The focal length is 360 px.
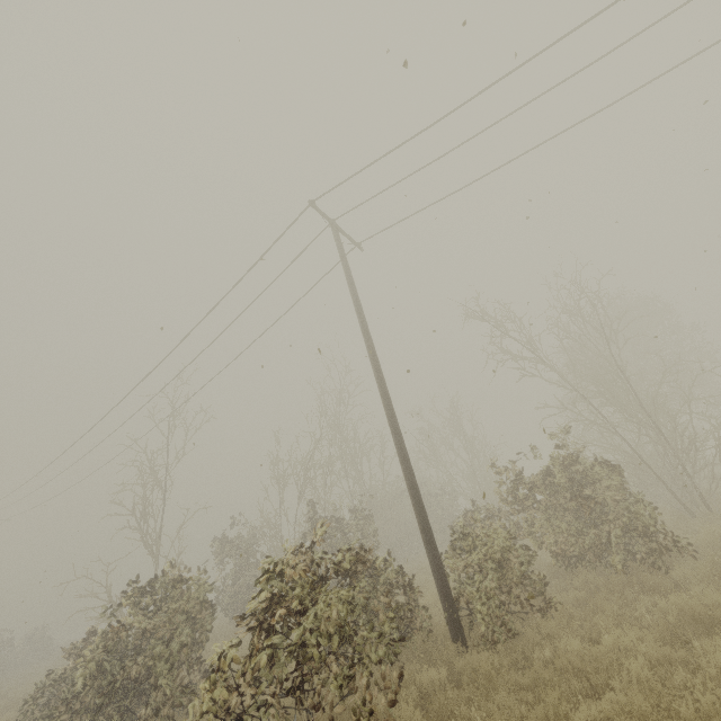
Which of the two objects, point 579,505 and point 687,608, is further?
point 579,505

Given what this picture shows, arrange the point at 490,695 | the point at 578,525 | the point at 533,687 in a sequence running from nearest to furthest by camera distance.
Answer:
the point at 490,695 < the point at 533,687 < the point at 578,525

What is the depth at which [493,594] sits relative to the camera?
23.2 ft

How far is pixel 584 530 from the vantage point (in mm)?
9312

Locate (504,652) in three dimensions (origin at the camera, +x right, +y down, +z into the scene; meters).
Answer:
(2.52, 5.13, 6.32)

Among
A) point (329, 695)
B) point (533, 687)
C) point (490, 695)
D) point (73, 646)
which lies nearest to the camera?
point (329, 695)

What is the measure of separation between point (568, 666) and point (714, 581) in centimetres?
407

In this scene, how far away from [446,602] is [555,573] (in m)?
5.16

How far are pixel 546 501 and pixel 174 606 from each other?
32.6 ft

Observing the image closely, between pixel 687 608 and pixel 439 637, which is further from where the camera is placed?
pixel 439 637

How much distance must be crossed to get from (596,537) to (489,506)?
3406 millimetres

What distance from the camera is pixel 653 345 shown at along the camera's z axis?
3075 centimetres

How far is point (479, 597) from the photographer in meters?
7.12

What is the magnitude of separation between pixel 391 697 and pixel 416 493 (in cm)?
403

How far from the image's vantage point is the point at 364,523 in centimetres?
1662

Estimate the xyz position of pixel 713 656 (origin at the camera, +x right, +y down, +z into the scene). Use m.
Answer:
(4.33, 3.62, 4.42)

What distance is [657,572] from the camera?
26.4 ft

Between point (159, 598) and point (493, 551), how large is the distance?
8.97m

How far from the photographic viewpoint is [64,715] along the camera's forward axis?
25.3 feet

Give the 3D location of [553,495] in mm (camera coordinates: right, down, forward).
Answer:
(5393, 3758, 10062)

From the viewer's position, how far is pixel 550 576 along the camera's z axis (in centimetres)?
1080

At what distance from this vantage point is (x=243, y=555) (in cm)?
1852

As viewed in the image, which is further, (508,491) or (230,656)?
(508,491)
